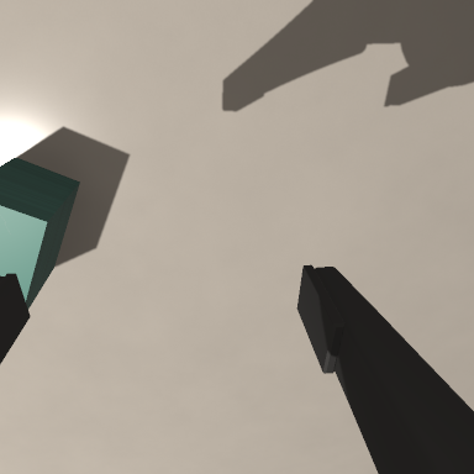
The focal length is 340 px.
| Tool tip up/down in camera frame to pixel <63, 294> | Down |
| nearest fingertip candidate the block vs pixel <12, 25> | The block |
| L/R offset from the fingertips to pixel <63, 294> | Left 81 mm |
